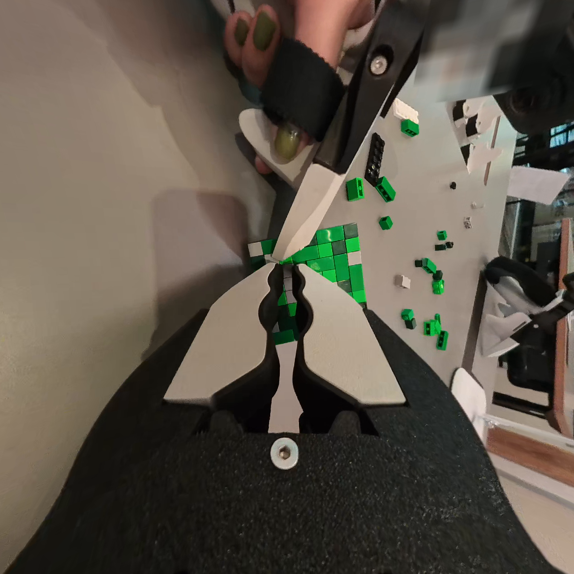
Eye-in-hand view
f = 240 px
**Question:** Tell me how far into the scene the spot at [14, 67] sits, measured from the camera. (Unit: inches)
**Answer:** 3.5 in

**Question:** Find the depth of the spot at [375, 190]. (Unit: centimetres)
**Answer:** 23.1 cm

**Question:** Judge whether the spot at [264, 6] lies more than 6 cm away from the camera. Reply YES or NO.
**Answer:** YES

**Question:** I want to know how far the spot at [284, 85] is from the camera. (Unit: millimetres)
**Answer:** 94 mm

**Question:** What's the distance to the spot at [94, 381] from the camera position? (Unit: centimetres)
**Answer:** 10.2 cm

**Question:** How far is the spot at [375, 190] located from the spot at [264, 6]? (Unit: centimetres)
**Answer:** 16.2 cm

